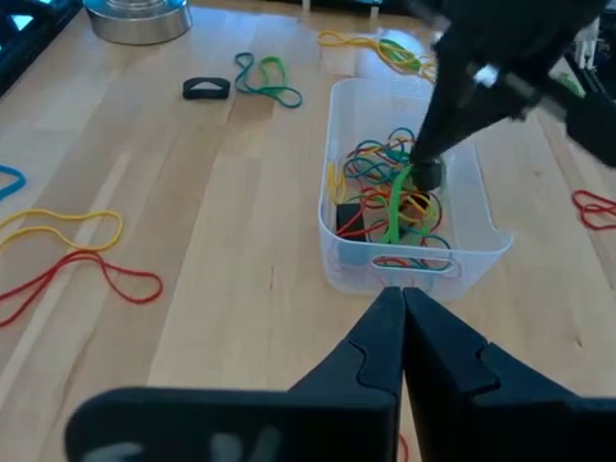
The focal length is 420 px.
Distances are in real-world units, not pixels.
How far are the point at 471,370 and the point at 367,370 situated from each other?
0.016m

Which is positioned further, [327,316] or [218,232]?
[218,232]

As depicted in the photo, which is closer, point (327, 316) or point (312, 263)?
point (327, 316)

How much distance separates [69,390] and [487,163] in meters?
0.428

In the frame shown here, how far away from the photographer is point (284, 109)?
0.491 metres

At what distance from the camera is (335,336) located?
0.314 metres

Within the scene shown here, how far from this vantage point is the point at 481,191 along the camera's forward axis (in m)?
0.416

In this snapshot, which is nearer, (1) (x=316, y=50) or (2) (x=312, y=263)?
(2) (x=312, y=263)

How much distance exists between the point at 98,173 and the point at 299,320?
0.246 meters

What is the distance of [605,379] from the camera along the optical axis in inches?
11.51

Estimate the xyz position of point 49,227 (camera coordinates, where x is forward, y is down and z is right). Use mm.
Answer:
(373, -3, -217)

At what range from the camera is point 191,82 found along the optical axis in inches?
19.50

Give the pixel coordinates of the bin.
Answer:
[406, 262]

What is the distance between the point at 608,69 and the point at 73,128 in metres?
0.820

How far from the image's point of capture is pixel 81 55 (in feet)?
1.778

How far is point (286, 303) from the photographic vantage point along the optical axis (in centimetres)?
33.1

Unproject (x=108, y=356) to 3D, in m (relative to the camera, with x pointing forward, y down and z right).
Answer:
(0.304, 0.088, -0.138)

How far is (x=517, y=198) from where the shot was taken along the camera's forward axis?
0.413m
